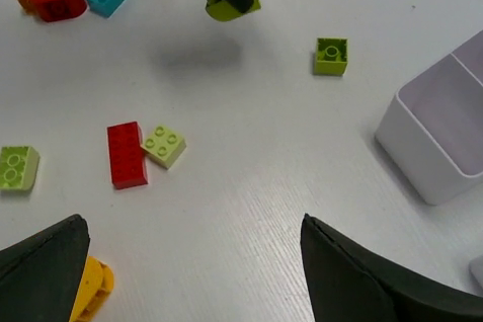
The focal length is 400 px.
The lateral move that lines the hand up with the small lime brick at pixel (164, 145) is 41 millimeters to the left.
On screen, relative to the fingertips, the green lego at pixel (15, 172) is higher.
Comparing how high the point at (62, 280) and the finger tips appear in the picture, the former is lower.
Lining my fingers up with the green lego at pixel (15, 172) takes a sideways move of 190 millimeters to the left.
